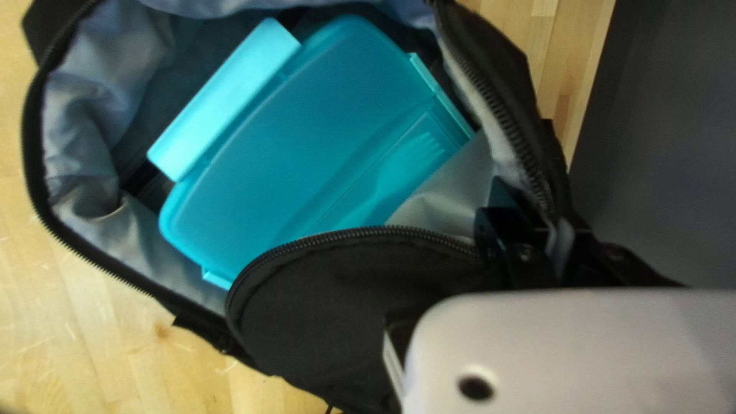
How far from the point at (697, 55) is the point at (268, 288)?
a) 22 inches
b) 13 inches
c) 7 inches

a)

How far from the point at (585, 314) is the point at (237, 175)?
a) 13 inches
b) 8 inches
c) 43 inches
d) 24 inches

b)

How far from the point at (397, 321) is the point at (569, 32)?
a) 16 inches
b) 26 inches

a)

